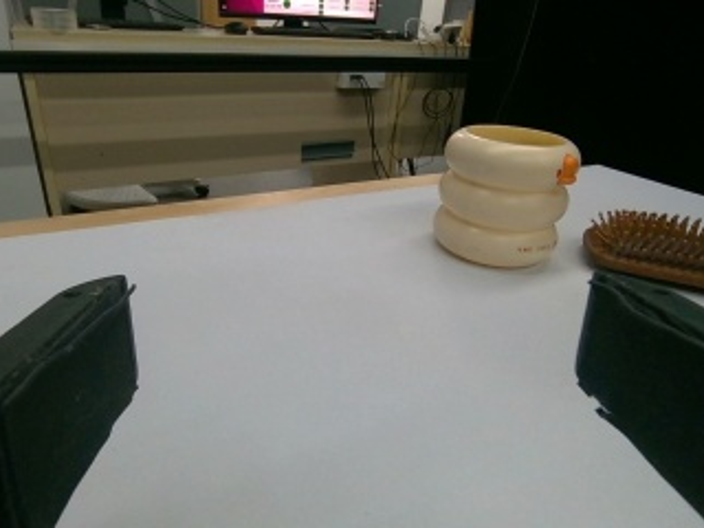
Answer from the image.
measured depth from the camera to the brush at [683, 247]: 37.1 centimeters.
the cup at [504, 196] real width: 9.5 centimeters.
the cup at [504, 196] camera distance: 35.9 centimeters.
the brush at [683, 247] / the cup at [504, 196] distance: 15.1 centimeters.
